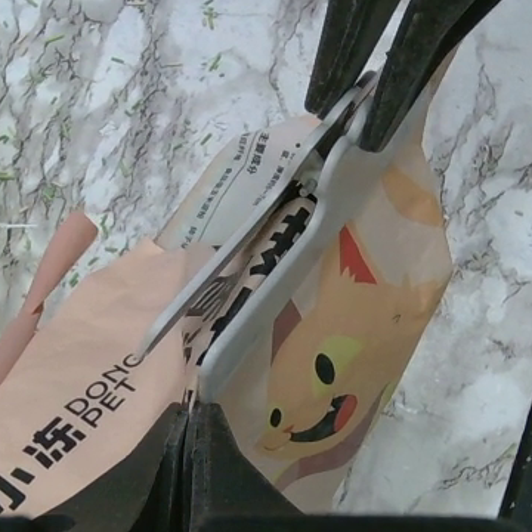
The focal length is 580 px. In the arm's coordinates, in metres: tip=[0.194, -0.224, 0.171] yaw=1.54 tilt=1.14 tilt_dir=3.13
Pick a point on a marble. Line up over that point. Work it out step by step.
Marble: at (71, 93)
Where the gripper would land: (218, 458)
Gap right in the image ≈ -0.087 m
Gap up in the image ≈ 0.216 m
Image right, in the arm's axes = (cos(yaw), sin(yaw)) = (cos(1.54), sin(1.54)) = (0.031, 1.000)
Image up, in the arm's axes = (-sin(yaw), cos(yaw)) = (-1.000, 0.031)
Move = gap right × image right + gap up × image up = -0.087 × (0.031, 1.000) + 0.216 × (-1.000, 0.031) = (-0.219, -0.080) m
New position = tip + move = (0.194, -0.224) + (-0.219, -0.080) = (-0.025, -0.304) m
Length of the move = √((-0.219)² + (-0.080)²) = 0.233 m
Lined up to begin with (within 0.02 m)? 0.233 ≥ 0.02, so no
